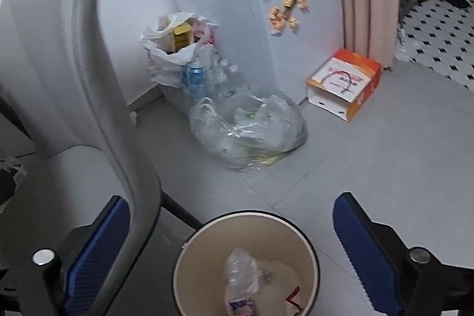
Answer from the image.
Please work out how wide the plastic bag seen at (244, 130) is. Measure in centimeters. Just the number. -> 34.9
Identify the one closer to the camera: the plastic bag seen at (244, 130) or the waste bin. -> waste bin
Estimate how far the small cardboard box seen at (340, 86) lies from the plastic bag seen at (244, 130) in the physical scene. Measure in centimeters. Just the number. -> 42.4
